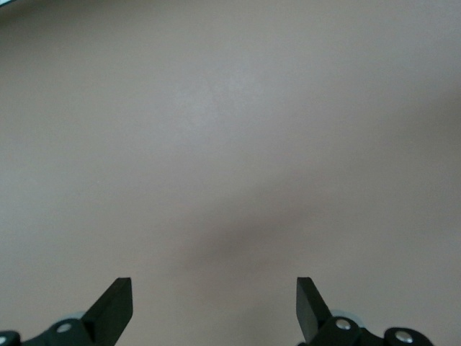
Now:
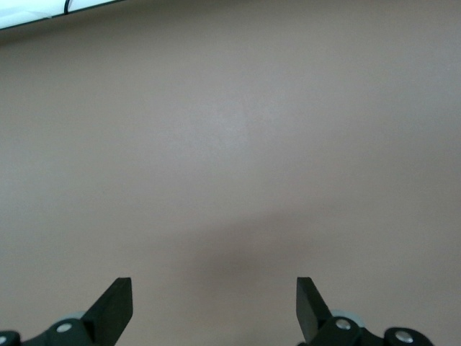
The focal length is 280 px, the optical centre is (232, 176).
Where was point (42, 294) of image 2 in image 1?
[38, 303]
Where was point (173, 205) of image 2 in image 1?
[153, 195]
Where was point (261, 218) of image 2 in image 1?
[244, 194]
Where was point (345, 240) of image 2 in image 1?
[334, 204]
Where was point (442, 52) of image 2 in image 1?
out of view
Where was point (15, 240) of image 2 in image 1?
[0, 255]
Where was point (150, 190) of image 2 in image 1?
[126, 183]
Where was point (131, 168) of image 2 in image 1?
[102, 164]
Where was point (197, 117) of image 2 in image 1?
[160, 99]
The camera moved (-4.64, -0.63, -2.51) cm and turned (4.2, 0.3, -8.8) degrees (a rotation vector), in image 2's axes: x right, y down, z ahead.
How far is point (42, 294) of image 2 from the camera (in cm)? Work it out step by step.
Same point in image 1: (38, 303)
Lens distortion: small
Without the rotation = (38, 303) rotated by (-4.2, -0.3, 8.8) degrees = (10, 296)
Parallax in x = 10 - 42 = -32 px
Pixels from centre = 10 - 232 = -222 px
Depth = (focal length * move right - pixels from centre * move ahead) / parallax = (280 * (-4.64) - (-222) * (-2.51)) / (-32) = (-1299.2 - 557.22) / (-32) = -1856.42 / (-32) = 58.0 cm
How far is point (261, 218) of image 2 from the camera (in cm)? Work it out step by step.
Same point in image 1: (244, 194)
Lens distortion: small
Without the rotation = (244, 194) rotated by (-4.2, -0.3, 8.8) degrees = (238, 216)
Parallax in x = 238 - 261 = -23 px
Pixels from centre = 238 - 232 = 6 px
Depth = (focal length * move right - pixels from centre * move ahead) / parallax = (280 * (-4.64) - 6 * (-2.51)) / (-23) = (-1299.2 - (-15.06)) / (-23) = -1284.14 / (-23) = 55.8 cm
